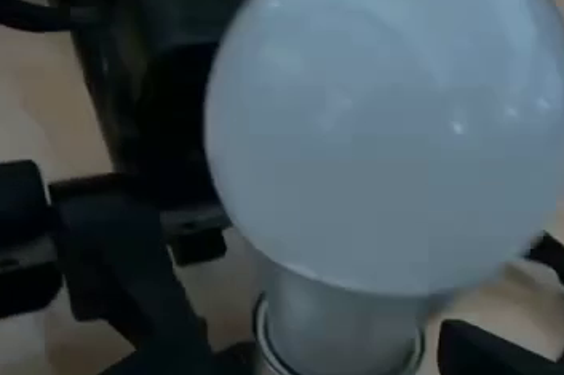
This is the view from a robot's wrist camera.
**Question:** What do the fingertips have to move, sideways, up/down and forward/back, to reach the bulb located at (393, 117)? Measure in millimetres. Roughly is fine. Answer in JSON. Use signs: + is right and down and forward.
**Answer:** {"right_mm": 4, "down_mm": -48, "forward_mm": -31}

